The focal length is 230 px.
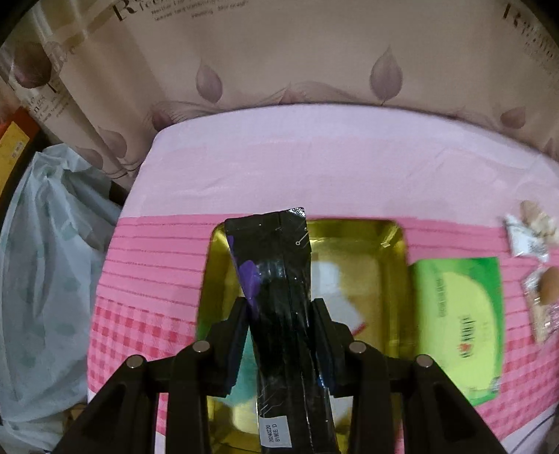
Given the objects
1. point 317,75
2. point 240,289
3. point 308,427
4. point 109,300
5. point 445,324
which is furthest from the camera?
point 317,75

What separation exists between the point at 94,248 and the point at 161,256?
1.580 feet

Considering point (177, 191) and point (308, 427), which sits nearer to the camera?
point (308, 427)

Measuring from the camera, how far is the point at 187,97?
0.348m

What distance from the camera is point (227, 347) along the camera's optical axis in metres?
0.075

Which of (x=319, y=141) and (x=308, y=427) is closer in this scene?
(x=308, y=427)

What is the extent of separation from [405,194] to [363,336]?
16.7 cm

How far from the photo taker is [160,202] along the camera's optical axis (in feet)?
0.991

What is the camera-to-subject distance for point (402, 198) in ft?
0.778

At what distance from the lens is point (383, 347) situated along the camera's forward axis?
0.171 m

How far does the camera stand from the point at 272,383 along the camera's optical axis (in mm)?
89

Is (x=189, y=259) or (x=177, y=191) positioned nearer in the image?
(x=189, y=259)

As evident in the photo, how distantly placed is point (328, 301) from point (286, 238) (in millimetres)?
103

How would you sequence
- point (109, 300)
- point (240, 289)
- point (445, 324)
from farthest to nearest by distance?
point (109, 300) → point (240, 289) → point (445, 324)

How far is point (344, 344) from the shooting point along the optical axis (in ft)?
0.254

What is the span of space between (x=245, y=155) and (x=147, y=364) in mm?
288

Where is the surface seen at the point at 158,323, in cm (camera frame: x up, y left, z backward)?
(-11.1, 14.3, -22.1)

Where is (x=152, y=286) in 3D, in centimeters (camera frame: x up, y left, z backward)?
(-7.1, 15.8, -24.4)

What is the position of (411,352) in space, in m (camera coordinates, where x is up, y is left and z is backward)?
(-0.092, -0.100, -0.129)

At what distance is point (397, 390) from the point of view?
0.196 feet

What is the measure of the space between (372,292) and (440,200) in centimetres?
14.8

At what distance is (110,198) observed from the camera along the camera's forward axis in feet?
2.159

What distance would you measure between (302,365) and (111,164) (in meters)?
0.521
